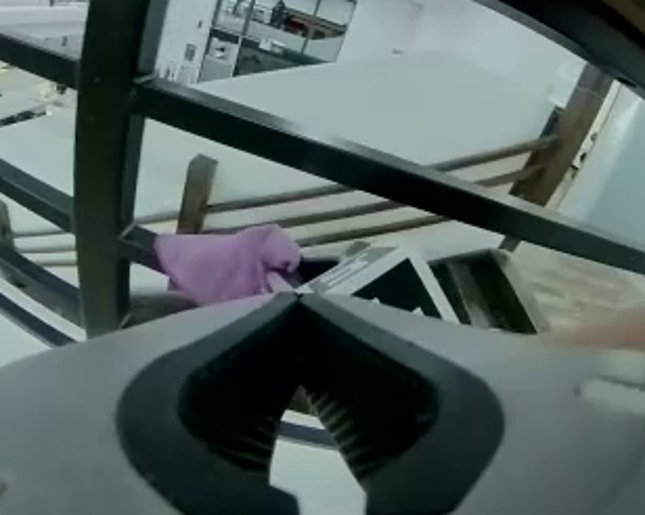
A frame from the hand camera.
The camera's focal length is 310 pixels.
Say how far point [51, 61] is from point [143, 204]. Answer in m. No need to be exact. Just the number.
2.1
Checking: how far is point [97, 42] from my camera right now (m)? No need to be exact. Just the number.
0.2
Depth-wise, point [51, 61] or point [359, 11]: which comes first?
point [51, 61]
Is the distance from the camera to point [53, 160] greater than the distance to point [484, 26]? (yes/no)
No
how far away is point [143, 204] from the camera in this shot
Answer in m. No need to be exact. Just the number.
2.0
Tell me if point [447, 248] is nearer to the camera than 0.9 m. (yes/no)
No
